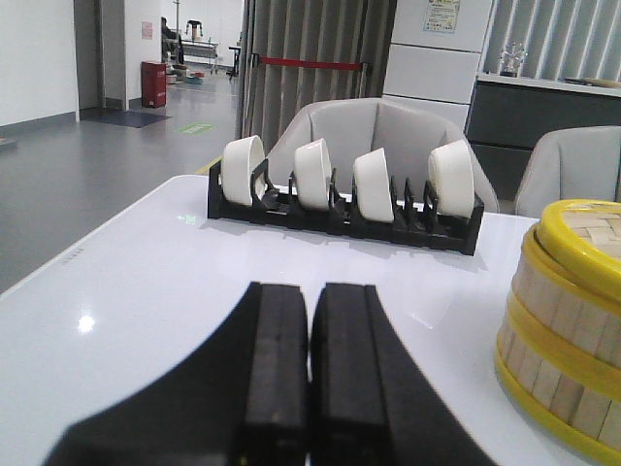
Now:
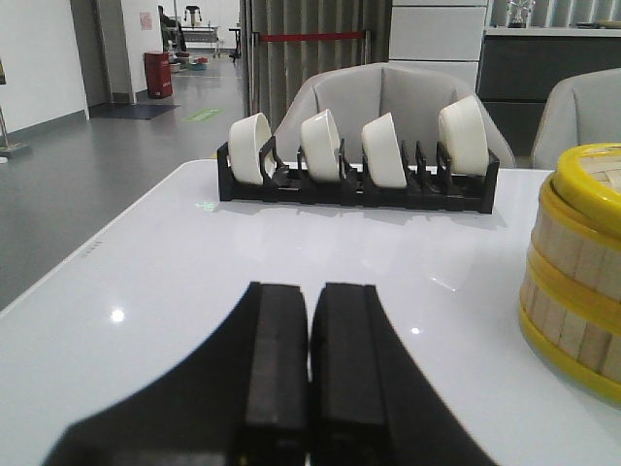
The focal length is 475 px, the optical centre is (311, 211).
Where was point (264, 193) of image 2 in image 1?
[252, 215]
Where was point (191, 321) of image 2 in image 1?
[169, 338]
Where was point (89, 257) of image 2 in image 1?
[70, 264]
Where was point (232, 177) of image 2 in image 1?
[222, 195]
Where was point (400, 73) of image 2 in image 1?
[393, 109]
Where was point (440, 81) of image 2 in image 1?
[432, 121]
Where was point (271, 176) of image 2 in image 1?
[260, 198]
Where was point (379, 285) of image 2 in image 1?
hidden
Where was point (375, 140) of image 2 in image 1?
[367, 173]
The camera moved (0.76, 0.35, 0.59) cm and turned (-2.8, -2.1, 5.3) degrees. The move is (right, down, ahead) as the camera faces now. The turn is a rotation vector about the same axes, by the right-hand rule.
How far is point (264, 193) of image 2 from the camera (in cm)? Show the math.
In image 1: (252, 215)
Lens distortion: small
Without the rotation = (252, 215) rotated by (2.8, 2.1, -5.3) degrees = (269, 196)
Disparity in x = 269 - 264 = 5 px, too small to triangulate
Depth by eye ≈ 72.0 cm
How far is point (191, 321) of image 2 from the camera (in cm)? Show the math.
In image 1: (169, 338)
Lens distortion: small
Without the rotation = (169, 338) rotated by (2.8, 2.1, -5.3) degrees = (200, 324)
Disparity in x = 200 - 191 = 9 px, too small to triangulate
Depth by eye ≈ 44.4 cm
